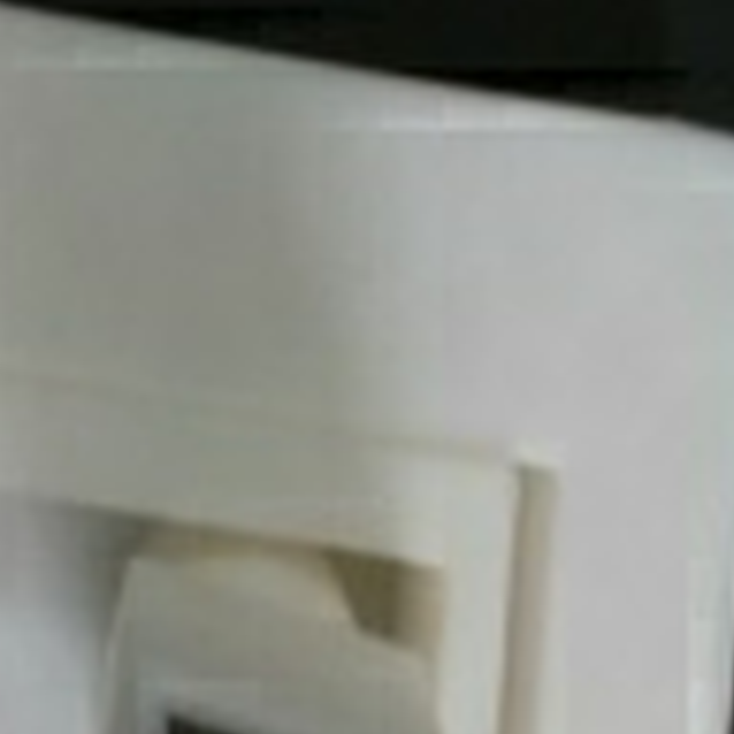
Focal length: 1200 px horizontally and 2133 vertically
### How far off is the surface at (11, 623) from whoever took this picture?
Approx. 0.145m

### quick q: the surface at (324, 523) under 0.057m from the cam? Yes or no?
No

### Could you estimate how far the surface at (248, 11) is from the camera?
Approx. 0.144m

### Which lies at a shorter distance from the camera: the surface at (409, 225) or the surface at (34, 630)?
The surface at (409, 225)

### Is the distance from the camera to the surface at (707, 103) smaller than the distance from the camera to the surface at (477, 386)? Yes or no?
No

